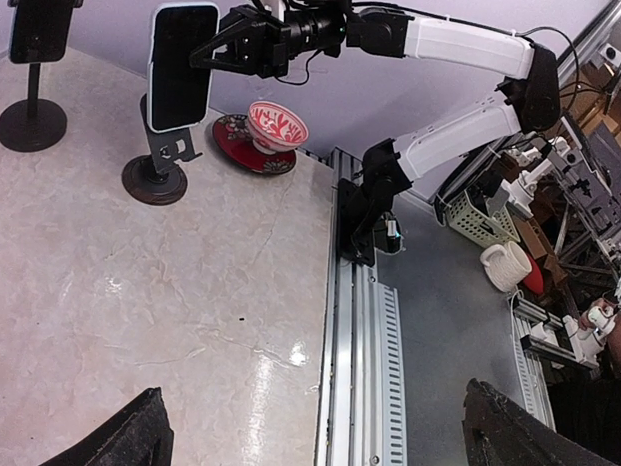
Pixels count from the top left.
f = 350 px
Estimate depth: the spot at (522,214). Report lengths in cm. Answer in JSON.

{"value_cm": 122.5}

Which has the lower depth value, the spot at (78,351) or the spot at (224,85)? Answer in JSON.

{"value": "spot at (78,351)"}

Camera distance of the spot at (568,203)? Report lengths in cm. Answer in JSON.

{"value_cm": 323.4}

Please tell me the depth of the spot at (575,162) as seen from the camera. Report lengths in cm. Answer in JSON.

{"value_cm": 70.7}

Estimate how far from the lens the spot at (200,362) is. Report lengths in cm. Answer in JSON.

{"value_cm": 33.6}

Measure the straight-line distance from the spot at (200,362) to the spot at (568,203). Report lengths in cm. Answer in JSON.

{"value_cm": 420.5}

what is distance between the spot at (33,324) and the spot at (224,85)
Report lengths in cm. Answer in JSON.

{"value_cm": 57.8}

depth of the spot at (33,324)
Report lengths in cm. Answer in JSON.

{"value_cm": 26.1}

